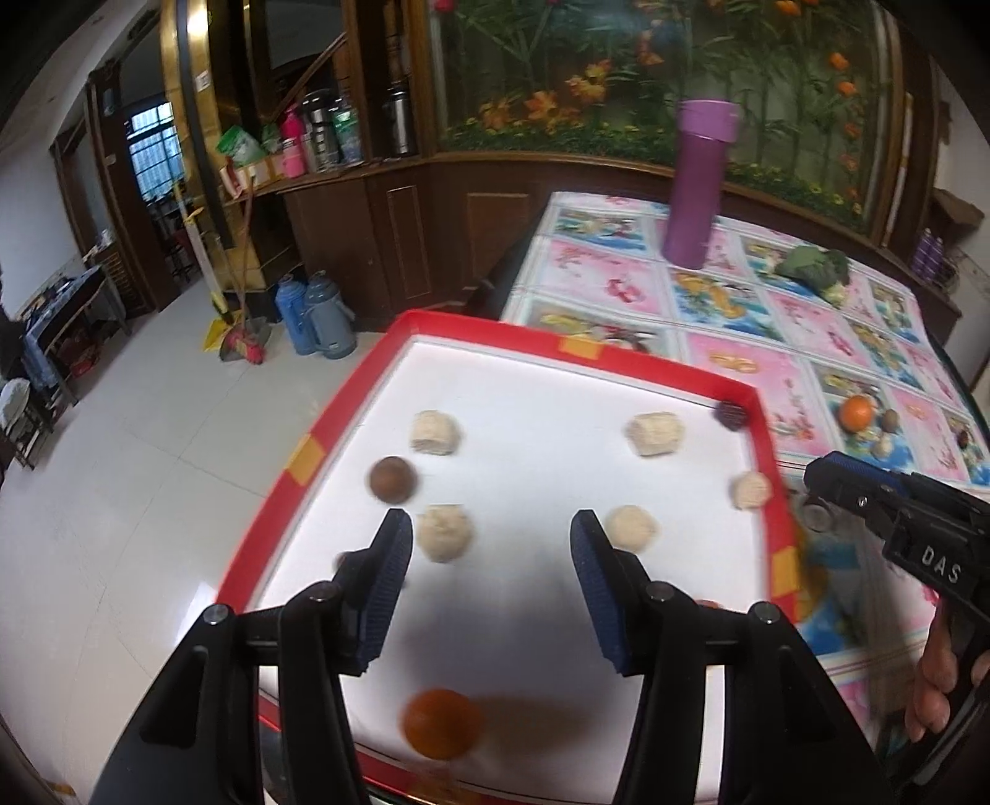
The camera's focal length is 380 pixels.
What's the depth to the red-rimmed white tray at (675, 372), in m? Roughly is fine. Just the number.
0.24

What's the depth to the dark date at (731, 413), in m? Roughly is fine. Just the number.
0.23

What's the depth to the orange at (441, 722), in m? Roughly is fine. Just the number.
0.11

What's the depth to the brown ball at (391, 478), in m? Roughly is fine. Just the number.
0.18

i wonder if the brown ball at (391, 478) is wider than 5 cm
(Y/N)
N

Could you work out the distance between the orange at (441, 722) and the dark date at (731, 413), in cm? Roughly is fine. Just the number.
25

